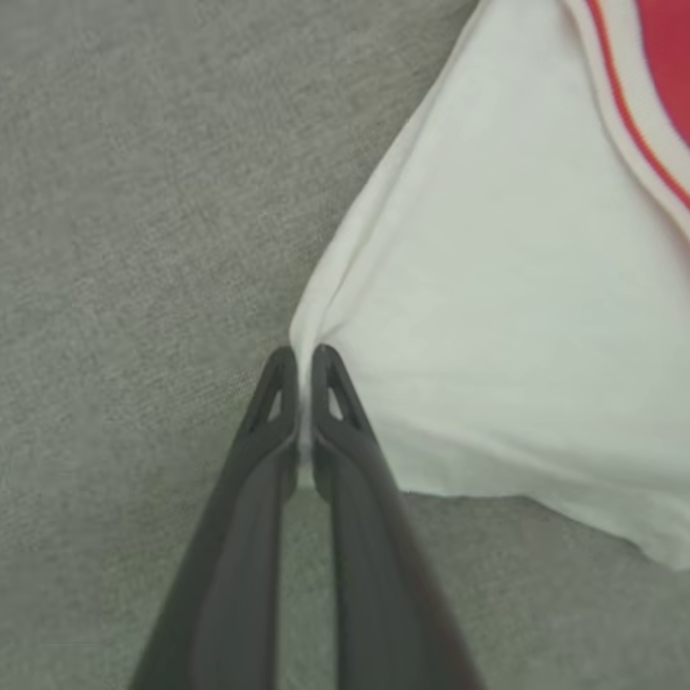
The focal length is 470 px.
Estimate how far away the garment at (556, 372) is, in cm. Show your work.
Actual span ≈ 13.0 cm
Edges: (400, 134), (685, 567)
Span in pixels = √((685 - 400)² + (567 - 134)²) = 518 px
Distance = focal length × actual span / span in pixels = 470 × 13.0 / 518 = 11.8 cm
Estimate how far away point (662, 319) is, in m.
0.111
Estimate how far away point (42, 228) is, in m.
0.141
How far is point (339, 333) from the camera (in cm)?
11.7
